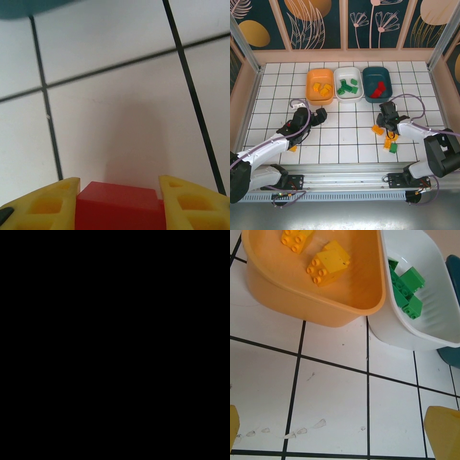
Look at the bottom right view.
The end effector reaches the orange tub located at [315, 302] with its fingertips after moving 1.4 cm left, 2.9 cm up and 11.3 cm forward.
